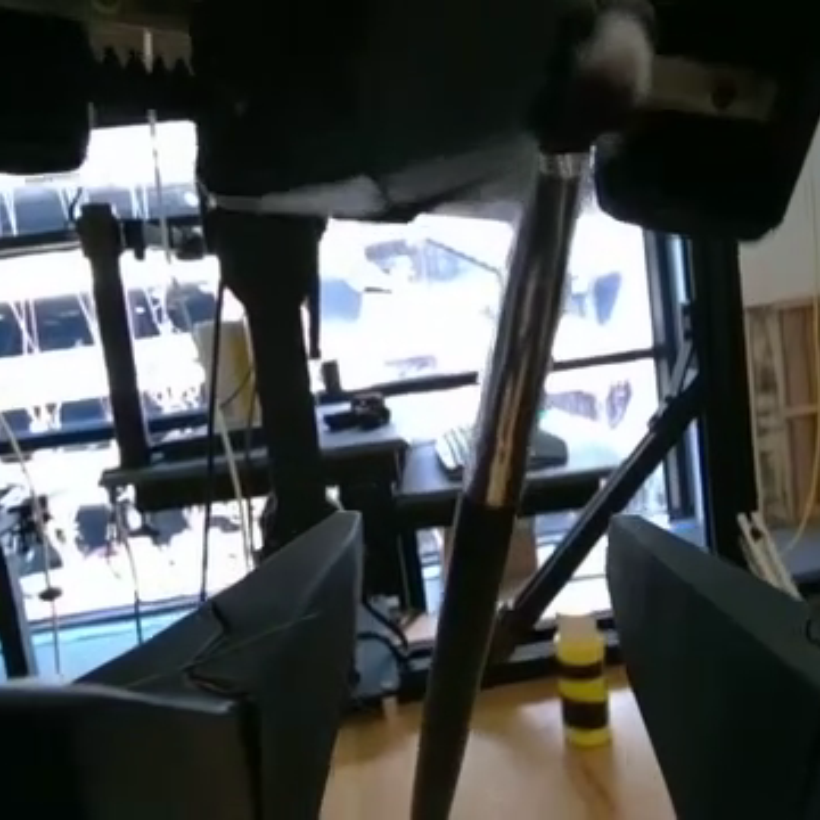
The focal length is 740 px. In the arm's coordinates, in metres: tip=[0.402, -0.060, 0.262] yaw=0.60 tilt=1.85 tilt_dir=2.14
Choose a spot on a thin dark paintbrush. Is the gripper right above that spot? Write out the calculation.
Thin dark paintbrush: at (497, 433)
Going straight down, the gripper lands at: (482, 545)
Offset right in the image ≈ 0.002 m
Offset up in the image ≈ -0.021 m, after correcting for the viewing angle (in raw pixels, the point is above the landing spot)
Image right, in the arm's axes = (cos(yaw), sin(yaw)) = (cos(0.60), sin(0.60)) = (0.825, 0.565)
Image up, in the arm's axes = (-sin(yaw), cos(yaw)) = (-0.565, 0.825)
Move = offset right × image right + offset up × image up = 0.002 × (0.825, 0.565) + (-0.021) × (-0.565, 0.825) = (0.014, -0.016) m
Target = tip + move = (0.402, -0.060) + (0.014, -0.016) = (0.416, -0.076) m
Length of the move = √(0.014² + (-0.016)²) = 0.021 m
Lined up (within 0.02 m)? 0.021 ≥ 0.02, so no
